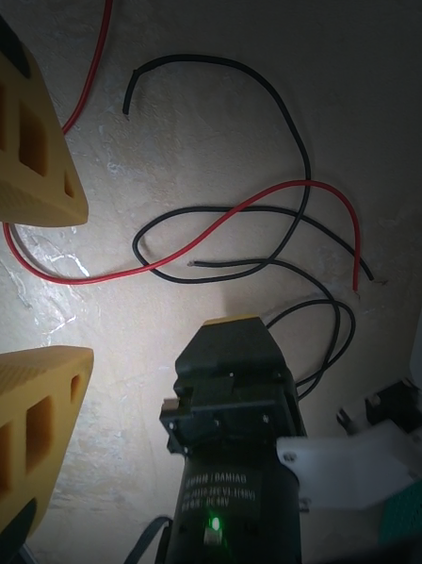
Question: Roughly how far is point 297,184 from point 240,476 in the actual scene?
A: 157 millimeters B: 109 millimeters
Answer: A

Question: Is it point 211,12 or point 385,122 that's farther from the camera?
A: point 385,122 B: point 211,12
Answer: A

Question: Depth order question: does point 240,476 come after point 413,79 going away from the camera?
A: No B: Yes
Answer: A

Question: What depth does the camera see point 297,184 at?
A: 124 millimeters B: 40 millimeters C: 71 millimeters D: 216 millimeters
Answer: D

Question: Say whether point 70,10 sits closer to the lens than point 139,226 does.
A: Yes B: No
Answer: A

